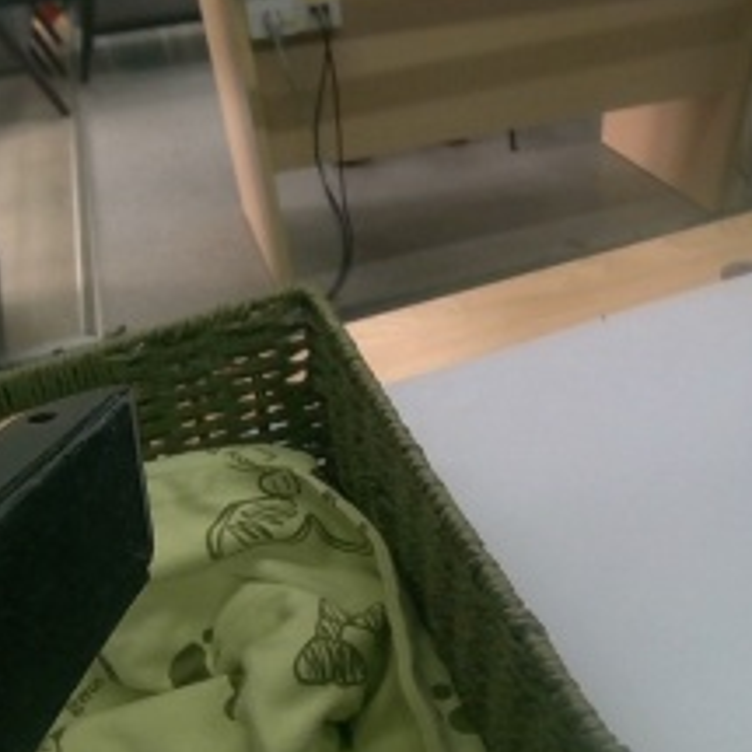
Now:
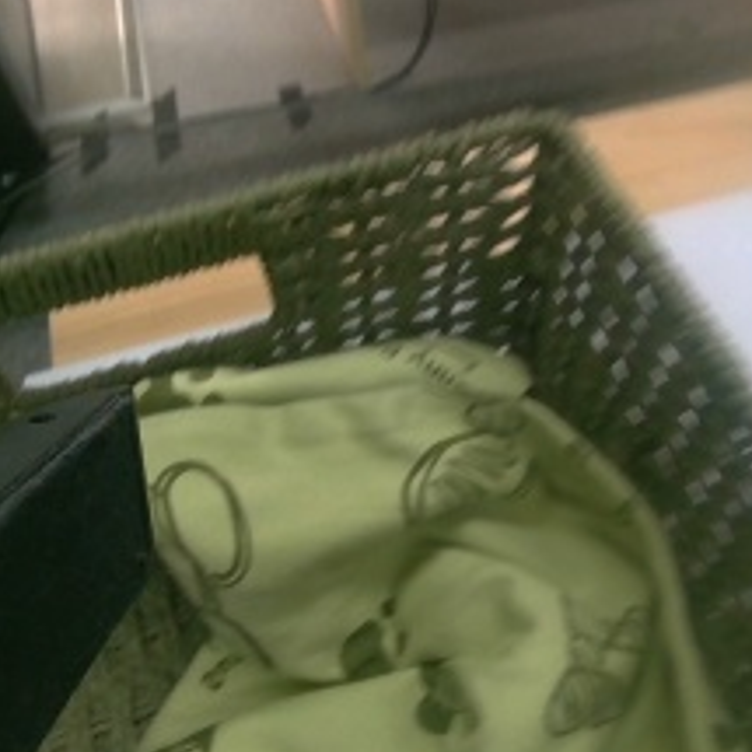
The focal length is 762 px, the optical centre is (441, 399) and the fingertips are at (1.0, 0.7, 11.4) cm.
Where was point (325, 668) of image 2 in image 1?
[158, 681]
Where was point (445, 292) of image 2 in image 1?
[260, 413]
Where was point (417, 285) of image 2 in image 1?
[237, 407]
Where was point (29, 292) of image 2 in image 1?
out of view
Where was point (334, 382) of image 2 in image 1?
[166, 470]
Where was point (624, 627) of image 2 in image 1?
[362, 615]
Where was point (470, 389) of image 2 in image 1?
[258, 465]
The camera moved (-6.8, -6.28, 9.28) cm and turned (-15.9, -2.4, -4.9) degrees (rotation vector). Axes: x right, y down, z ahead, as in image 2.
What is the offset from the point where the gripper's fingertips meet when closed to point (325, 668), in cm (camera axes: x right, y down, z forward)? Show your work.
Same point in image 1: (158, 681)
Lens distortion: small
Without the rotation = (158, 681) rotated by (15.9, 2.4, 4.9) degrees = (196, 434)
Disparity in y = 434 - 668 = -234 px
Pixels from centre = 434 - 399 = 35 px
Depth = (focal length * move down - pixels from centre * move ahead) / disparity = (762 * (-6.28) - 35 * 9.28) / (-234) = (-4785.36 - 324.8) / (-234) = -5110.16 / (-234) = 21.8 cm
Right of the camera = (x - centre x) * depth / focal length = (325 - 441) * 21.8 / 762 = -3.3 cm
Down from the camera = (y - centre y) * depth / focal length = (668 - 399) * 21.8 / 762 = 7.7 cm
From the fingertips = (right, down, depth) - fingertips = (-3.3, 7.7, 21.8) - (1.0, 0.7, 11.4) = (-4.3, 7.0, 10.4) cm
Is that point where the fingertips would close? no
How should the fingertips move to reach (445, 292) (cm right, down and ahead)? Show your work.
Same point in image 1: (260, 413)
Lens distortion: small
Without the rotation = (260, 413) rotated by (15.9, 2.4, 4.9) degrees = (296, 183)
Disparity in x = 296 - 445 = -149 px
Pixels from centre = 296 - 441 = -145 px
Depth = (focal length * move right - pixels from centre * move ahead) / disparity = (762 * (-6.8) - (-145) * 9.28) / (-149) = (-5181.6 - (-1345.6)) / (-149) = -3836 / (-149) = 25.7 cm
Right of the camera = (x - centre x) * depth / focal length = (445 - 441) * 25.7 / 762 = 0.1 cm
Down from the camera = (y - centre y) * depth / focal length = (292 - 399) * 25.7 / 762 = -3.6 cm
From the fingertips = (right, down, depth) - fingertips = (0.1, -3.6, 25.7) - (1.0, 0.7, 11.4) = (-0.9, -4.3, 14.3) cm
Is that point where the fingertips would close? no
